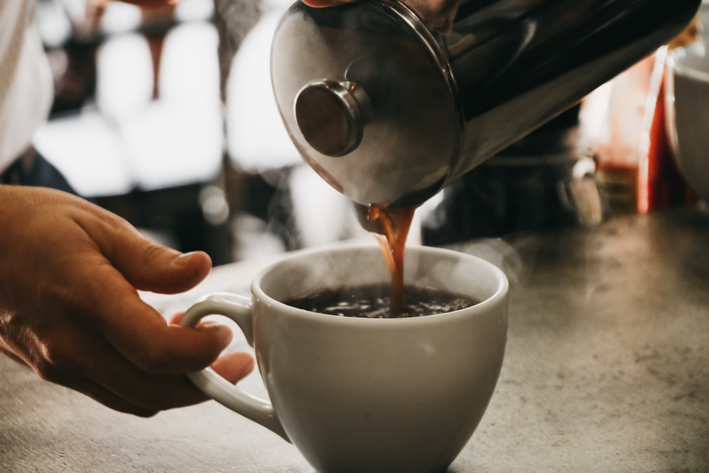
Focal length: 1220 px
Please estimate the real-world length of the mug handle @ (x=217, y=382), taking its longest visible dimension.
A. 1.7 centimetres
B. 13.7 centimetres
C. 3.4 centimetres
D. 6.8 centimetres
D
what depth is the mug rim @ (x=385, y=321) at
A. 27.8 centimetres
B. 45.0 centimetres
B
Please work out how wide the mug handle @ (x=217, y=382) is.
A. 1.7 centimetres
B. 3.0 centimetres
B
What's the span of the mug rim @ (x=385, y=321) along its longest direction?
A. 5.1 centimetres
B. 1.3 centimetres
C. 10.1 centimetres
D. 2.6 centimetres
C
